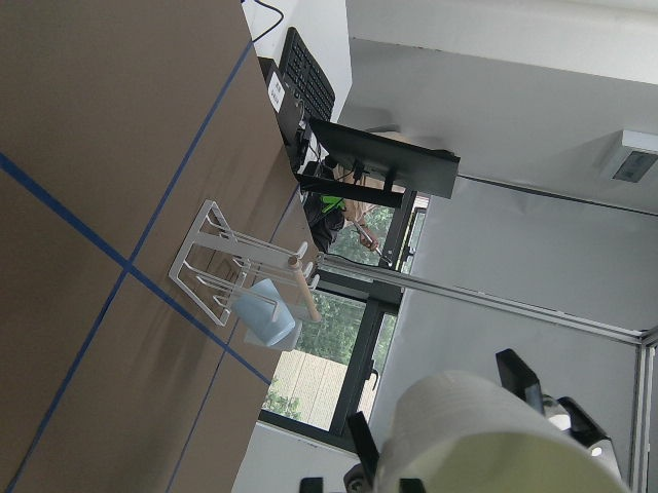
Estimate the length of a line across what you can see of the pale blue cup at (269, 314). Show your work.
Actual size ≈ 8.2 cm
Endpoints: (251, 294), (287, 334)
Size in pixels = √((287 - 251)² + (334 - 294)²) = 54 px
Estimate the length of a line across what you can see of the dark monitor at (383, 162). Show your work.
Actual size ≈ 30.6 cm
Endpoints: (325, 148), (454, 180)
Size in pixels = √((454 - 325)² + (180 - 148)²) = 133 px
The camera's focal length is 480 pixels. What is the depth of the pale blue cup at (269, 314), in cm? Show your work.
Depth = focal length × actual size / size in pixels = 480 × 8.2 / 54 = 72.9 cm
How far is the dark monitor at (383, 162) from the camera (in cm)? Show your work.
Depth = focal length × actual size / size in pixels = 480 × 30.6 / 133 = 110.4 cm
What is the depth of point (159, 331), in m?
0.69
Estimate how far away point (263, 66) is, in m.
0.91
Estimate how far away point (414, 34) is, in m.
2.23
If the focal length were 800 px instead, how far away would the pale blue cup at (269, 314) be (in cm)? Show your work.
Depth = focal length × actual size / size in pixels = 800 × 8.2 / 54 = 121.5 cm
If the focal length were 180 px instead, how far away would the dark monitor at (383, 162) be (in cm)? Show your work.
Depth = focal length × actual size / size in pixels = 180 × 30.6 / 133 = 41.4 cm
